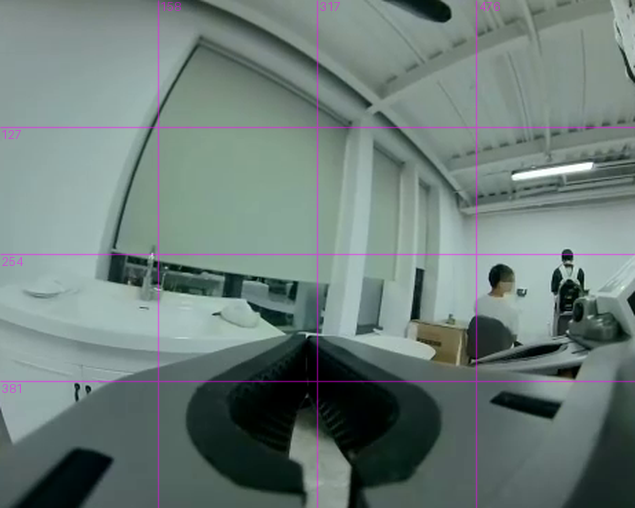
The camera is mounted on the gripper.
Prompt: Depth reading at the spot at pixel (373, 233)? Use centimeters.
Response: 213 cm.

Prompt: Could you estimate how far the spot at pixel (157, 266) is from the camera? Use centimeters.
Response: 142 cm.

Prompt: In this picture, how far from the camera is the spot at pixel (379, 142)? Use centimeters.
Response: 212 cm.

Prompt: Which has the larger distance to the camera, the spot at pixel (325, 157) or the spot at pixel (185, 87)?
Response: The spot at pixel (325, 157).

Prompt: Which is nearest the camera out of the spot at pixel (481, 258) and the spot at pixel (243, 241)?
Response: The spot at pixel (243, 241).

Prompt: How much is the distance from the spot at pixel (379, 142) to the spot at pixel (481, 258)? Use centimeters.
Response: 301 cm.

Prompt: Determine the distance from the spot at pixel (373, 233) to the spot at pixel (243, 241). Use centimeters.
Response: 137 cm.

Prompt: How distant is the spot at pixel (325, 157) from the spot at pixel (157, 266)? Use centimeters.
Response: 169 cm.

